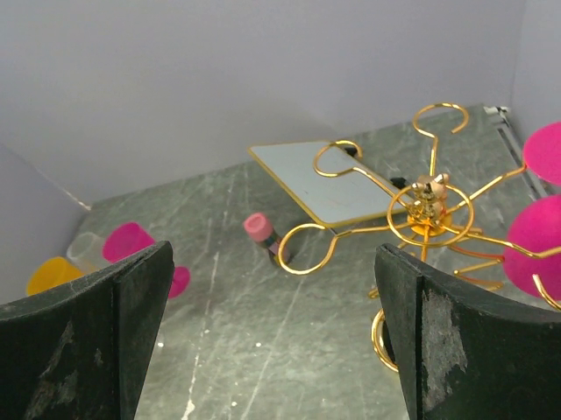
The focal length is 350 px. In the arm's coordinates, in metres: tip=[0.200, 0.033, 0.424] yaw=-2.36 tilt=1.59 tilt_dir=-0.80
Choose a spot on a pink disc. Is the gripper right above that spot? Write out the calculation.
Pink disc: pixel (542, 148)
Where the gripper would land: (398, 415)
Gap right in the image ~ 0.173 m
Gap up in the image ~ 0.124 m
Image right, in the arm's axes = (cos(yaw), sin(yaw)) = (cos(-2.36), sin(-2.36)) = (-0.710, -0.704)
Image up, in the arm's axes = (-sin(yaw), cos(yaw)) = (0.704, -0.710)
Move = gap right * image right + gap up * image up = 0.173 * (-0.710, -0.704) + 0.124 * (0.704, -0.710) = (-0.036, -0.210) m
Target = tip + move = (0.200, 0.033) + (-0.036, -0.210) = (0.164, -0.177) m
Length of the move = sqrt((-0.036)**2 + (-0.210)**2) = 0.213 m
Lined up (within 0.02 m)? 0.213 >= 0.02, so no
